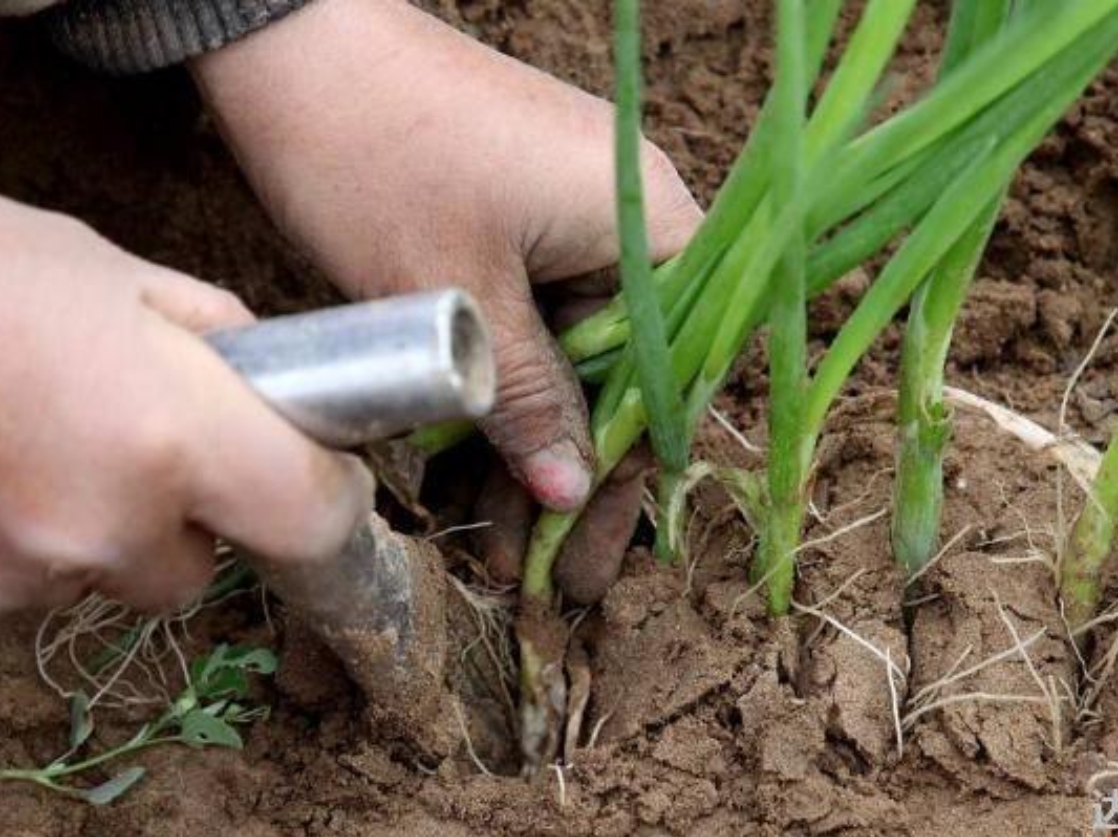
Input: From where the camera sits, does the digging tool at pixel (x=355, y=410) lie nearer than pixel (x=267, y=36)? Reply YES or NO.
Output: YES
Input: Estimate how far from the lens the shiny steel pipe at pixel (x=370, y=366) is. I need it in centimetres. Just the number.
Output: 64.8
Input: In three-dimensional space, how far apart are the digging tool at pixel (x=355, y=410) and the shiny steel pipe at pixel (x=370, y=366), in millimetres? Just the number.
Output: 19
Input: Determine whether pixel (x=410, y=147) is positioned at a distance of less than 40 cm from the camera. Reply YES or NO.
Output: NO
